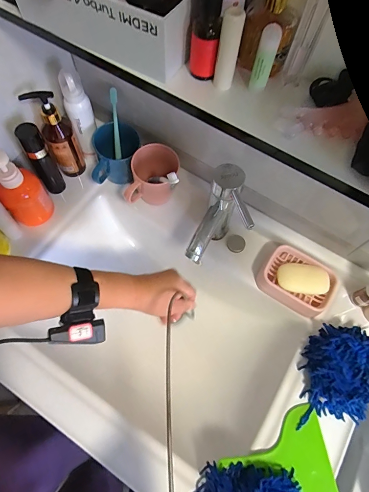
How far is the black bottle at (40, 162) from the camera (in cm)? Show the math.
Endpoints: (22, 123), (60, 193)
True size ~ 14.6 cm
Size in pixels = sqrt((60 - 22)**2 + (193 - 123)**2) = 80 px
Focal length ~ 310 px
Depth = focal length * true size / size in pixels = 310 * 14.6 / 80 = 56.6 cm
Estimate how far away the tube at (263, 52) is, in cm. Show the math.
Endpoints: (275, 22), (255, 90)
True size ~ 6.5 cm
Size in pixels = sqrt((275 - 255)**2 + (90 - 22)**2) = 71 px
Depth = focal length * true size / size in pixels = 310 * 6.5 / 71 = 28.4 cm
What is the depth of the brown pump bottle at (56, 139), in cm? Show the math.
Endpoints: (32, 91), (82, 174)
True size ~ 17.3 cm
Size in pixels = sqrt((82 - 32)**2 + (174 - 91)**2) = 97 px
Depth = focal length * true size / size in pixels = 310 * 17.3 / 97 = 55.3 cm
